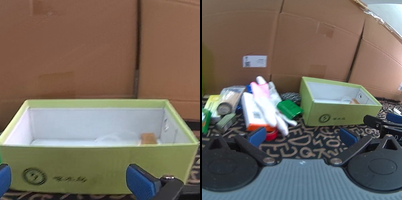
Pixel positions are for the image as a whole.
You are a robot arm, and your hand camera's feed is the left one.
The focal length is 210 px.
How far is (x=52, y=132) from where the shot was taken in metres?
0.436

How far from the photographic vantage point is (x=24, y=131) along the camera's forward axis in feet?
1.260

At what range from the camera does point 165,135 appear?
415mm

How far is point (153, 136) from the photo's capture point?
40.9cm

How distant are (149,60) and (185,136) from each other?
186 millimetres

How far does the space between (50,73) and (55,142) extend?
0.143 m

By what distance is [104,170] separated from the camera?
0.930 feet

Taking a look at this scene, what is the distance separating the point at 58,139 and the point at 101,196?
0.179 metres

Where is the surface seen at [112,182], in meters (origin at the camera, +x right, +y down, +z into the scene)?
(0.020, 0.118, 0.294)

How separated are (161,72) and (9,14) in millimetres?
329

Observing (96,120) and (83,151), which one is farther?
(96,120)

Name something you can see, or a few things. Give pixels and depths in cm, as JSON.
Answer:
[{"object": "green box", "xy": [100, 166], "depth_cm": 28.1}]

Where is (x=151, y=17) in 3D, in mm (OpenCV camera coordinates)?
(107, -165, 405)

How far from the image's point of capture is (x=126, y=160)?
10.93 inches

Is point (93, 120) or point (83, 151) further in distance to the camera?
point (93, 120)

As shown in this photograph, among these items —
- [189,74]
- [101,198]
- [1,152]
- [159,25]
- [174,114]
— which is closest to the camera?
[1,152]

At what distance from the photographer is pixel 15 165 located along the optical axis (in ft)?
0.913

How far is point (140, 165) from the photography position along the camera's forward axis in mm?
283
